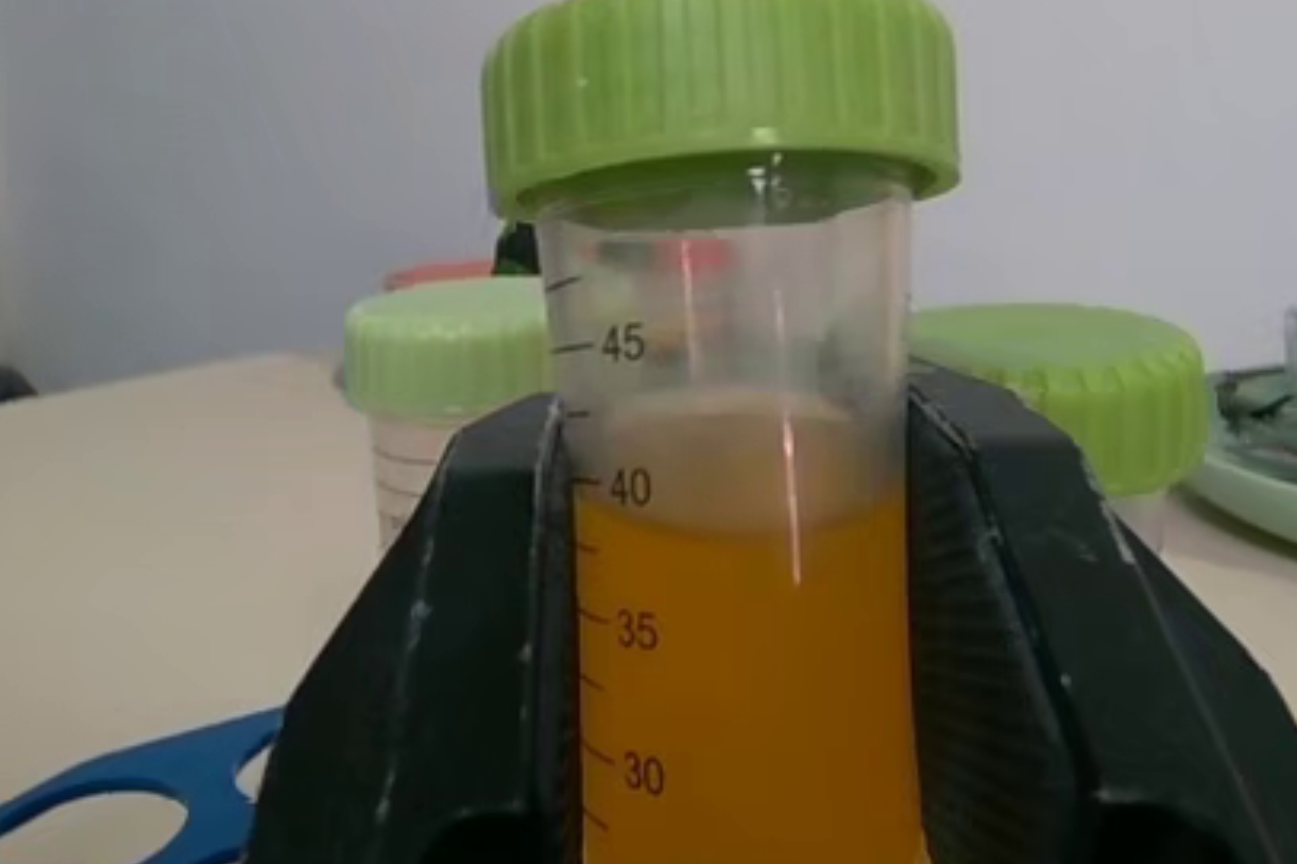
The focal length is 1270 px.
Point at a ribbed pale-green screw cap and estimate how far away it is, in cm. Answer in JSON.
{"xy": [728, 62], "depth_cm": 7.3}
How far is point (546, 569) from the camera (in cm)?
7.2
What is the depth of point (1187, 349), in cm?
11.5
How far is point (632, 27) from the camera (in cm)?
7.5
